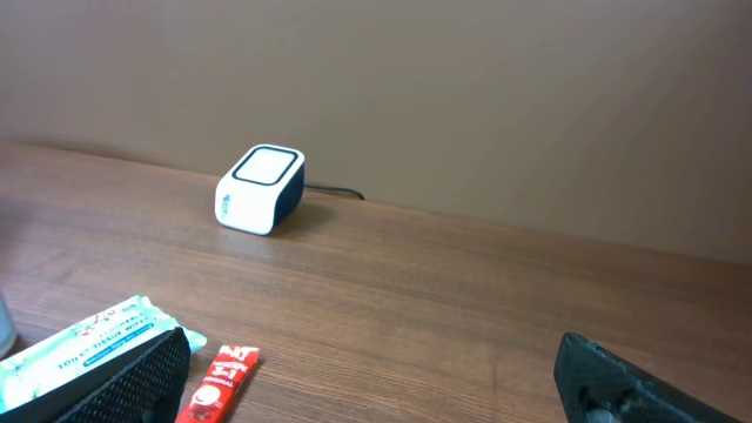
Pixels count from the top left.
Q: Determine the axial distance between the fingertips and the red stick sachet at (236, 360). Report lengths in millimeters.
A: Around 155 mm forward.
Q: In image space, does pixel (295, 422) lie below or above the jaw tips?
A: In the picture, pixel (295, 422) is below the jaw tips.
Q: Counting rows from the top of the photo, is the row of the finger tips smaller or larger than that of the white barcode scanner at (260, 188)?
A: The row number is larger for the finger tips.
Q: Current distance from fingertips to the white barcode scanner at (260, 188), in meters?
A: 0.430 m, roughly.
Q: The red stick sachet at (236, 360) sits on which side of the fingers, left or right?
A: It's left for the red stick sachet at (236, 360).
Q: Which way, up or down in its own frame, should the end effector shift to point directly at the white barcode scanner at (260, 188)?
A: It's down in the gripper's frame.
